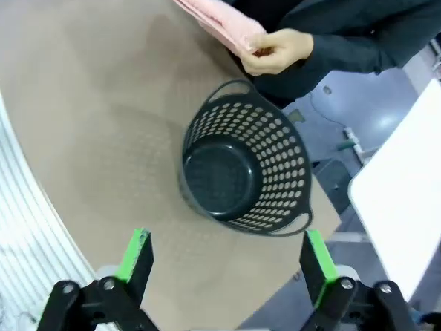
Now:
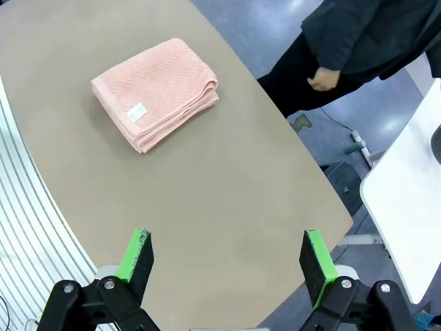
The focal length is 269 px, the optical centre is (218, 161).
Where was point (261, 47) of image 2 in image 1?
hidden
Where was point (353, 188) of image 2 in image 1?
[343, 186]
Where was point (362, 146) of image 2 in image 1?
[354, 143]
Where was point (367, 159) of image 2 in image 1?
[359, 155]
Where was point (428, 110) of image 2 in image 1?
[422, 112]
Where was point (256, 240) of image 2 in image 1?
[244, 238]
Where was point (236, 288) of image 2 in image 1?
[224, 284]
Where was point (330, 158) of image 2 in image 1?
[322, 154]
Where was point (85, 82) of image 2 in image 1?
[78, 78]
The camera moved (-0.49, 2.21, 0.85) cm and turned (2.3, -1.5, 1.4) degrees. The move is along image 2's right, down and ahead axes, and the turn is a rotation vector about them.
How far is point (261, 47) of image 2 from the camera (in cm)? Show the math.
In image 1: hidden, so can't triangulate
Depth ≈ 190.8 cm
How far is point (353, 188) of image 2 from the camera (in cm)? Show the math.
In image 1: (343, 186)
Lens distortion: too large to triangulate
Depth ≈ 131.2 cm
